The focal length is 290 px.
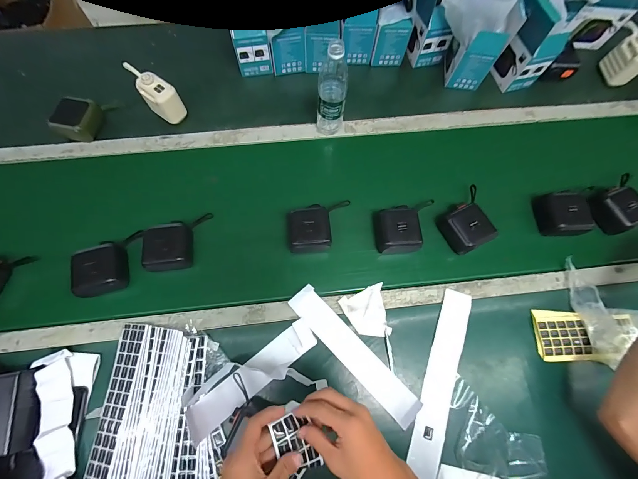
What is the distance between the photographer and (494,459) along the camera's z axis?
50.8cm

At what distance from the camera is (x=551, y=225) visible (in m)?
0.64

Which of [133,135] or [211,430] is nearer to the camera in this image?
[211,430]

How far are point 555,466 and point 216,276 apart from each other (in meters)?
0.73

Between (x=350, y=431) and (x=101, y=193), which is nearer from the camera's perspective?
(x=350, y=431)

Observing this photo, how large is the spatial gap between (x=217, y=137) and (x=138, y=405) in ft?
1.95

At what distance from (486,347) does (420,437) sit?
214mm

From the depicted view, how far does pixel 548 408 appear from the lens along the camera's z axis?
55.6 centimetres

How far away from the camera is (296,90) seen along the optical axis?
2.624 feet

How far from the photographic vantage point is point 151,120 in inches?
28.97

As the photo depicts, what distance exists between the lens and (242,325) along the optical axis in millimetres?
588

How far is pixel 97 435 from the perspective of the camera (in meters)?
0.52

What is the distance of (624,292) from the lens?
0.69 meters

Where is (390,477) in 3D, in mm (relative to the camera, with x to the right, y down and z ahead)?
(82, 272, 332)

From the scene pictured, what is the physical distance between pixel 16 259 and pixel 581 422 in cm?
120.0

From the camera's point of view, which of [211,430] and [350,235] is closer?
[211,430]

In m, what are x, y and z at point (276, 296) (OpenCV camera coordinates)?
(-0.095, 0.126, 0.641)

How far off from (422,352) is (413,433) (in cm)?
14.3

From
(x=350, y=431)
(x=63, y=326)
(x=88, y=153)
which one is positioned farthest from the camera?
(x=88, y=153)

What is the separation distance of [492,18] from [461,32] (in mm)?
62

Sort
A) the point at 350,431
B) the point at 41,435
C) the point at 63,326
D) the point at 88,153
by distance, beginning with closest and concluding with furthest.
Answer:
the point at 350,431, the point at 41,435, the point at 63,326, the point at 88,153

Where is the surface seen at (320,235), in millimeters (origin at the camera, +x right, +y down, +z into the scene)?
(4, -9, 620)

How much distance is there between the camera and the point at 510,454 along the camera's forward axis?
51.9 cm
